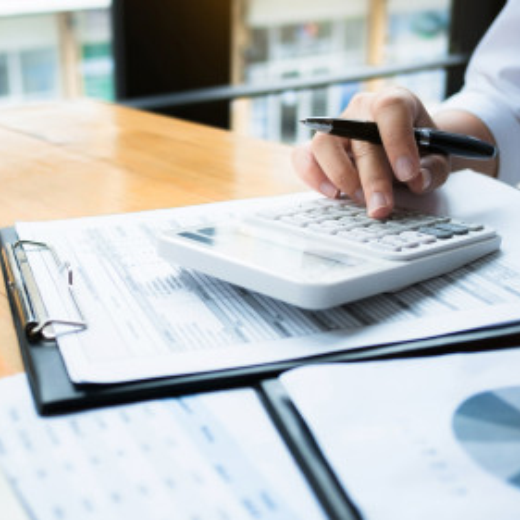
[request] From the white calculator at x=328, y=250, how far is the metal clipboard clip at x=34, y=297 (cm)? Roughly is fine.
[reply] Roughly 18 centimeters.
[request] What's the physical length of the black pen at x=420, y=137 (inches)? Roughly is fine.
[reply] Roughly 6 inches.
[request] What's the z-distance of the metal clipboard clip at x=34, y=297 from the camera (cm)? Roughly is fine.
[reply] Roughly 53 centimeters.
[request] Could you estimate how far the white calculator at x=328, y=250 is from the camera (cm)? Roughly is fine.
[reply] Roughly 55 centimeters.
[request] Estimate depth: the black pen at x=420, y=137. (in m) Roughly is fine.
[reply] Roughly 0.68 meters.
